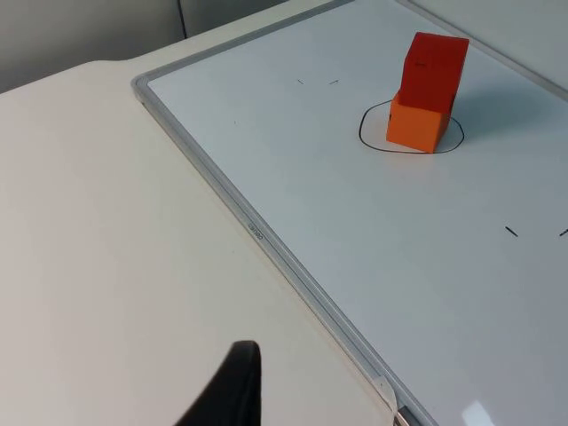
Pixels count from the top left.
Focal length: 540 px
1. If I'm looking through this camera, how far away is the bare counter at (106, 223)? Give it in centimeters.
About 52.0 cm from the camera.
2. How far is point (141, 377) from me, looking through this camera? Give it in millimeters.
About 417 mm.
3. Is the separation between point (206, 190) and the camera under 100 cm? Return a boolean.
true
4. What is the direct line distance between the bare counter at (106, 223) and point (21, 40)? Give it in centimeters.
Around 32.4 cm.
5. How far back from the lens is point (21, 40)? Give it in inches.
Point (21, 40) sits about 27.0 in away.
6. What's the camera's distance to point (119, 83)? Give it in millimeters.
668 mm or so.
